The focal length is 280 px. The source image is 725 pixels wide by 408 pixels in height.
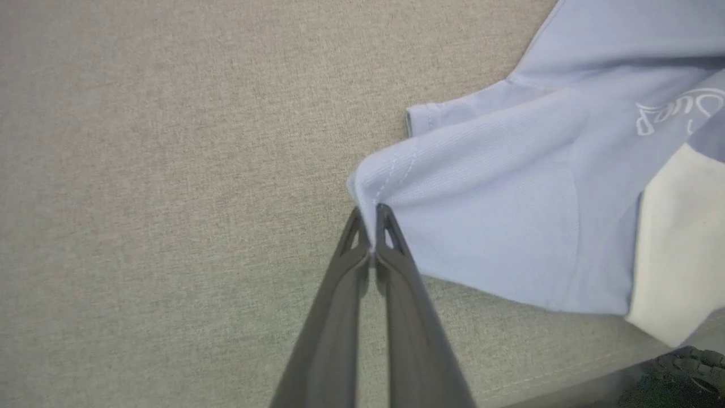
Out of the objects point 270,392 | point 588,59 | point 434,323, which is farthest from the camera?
point 588,59

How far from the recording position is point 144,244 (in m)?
0.154

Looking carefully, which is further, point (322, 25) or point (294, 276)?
point (322, 25)

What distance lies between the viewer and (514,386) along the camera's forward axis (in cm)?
15.5

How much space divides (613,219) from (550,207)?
0.132 feet

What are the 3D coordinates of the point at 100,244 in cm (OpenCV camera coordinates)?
(-15.1, 3.0, 15.4)

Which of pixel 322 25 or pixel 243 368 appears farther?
pixel 322 25

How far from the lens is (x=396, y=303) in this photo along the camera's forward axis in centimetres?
6.8

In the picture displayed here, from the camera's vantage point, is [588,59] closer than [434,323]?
No

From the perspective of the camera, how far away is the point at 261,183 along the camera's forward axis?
16.0cm

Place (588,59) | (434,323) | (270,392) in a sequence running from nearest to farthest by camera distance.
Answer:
(434,323) < (270,392) < (588,59)

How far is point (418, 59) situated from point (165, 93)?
164mm

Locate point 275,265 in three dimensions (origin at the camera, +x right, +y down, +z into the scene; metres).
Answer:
(-0.047, 0.040, 0.152)

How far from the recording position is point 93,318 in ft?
0.482

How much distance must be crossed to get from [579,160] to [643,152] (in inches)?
1.78

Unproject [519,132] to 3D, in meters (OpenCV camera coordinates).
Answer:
(0.084, -0.032, 0.144)

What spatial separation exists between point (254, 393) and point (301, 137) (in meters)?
0.144

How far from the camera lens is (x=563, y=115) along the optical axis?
0.150m

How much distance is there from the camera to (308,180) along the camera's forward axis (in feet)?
0.524

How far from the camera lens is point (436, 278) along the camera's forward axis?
5.89 inches

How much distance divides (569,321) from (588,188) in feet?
0.255

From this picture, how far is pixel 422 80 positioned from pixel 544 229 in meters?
0.113

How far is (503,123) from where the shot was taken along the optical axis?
0.141 m
